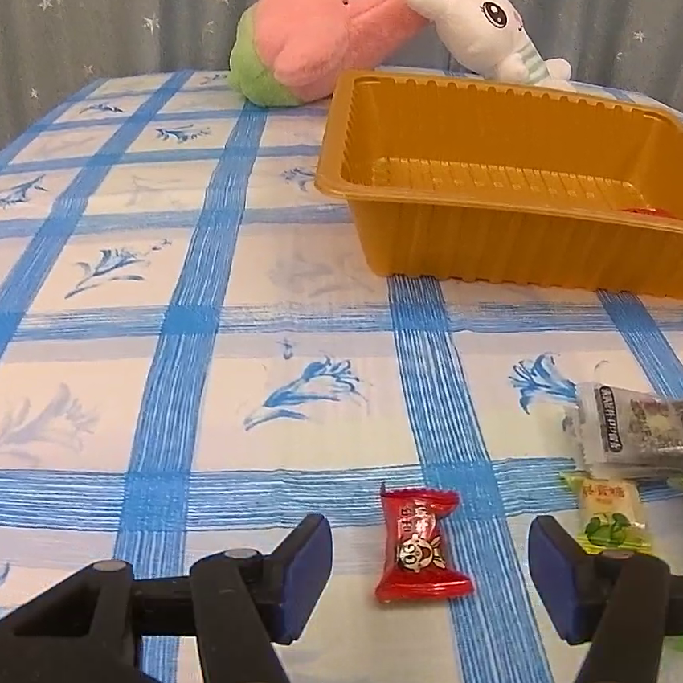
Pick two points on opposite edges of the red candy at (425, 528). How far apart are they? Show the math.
True size ≈ 3.7 cm
Edge pixels: (424, 599), (426, 488)
Size in pixels = √((426 − 424)² + (599 − 488)²) = 111 px
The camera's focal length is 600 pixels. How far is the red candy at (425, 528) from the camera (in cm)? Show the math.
Depth = focal length × true size ÷ size in pixels = 600 × 3.7 ÷ 111 = 20.0 cm
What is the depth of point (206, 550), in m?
0.189
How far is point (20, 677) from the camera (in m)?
0.052
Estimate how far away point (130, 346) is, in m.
0.259
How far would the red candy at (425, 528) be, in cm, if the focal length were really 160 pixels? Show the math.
Depth = focal length × true size ÷ size in pixels = 160 × 3.7 ÷ 111 = 5.3 cm
